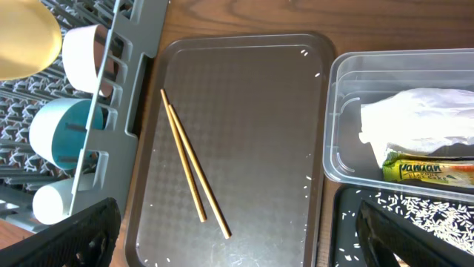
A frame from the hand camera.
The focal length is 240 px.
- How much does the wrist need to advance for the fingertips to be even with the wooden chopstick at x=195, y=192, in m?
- 0.235 metres
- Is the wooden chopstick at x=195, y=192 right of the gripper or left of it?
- left
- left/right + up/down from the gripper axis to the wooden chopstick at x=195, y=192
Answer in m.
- left: 0.064 metres, down: 0.173 metres
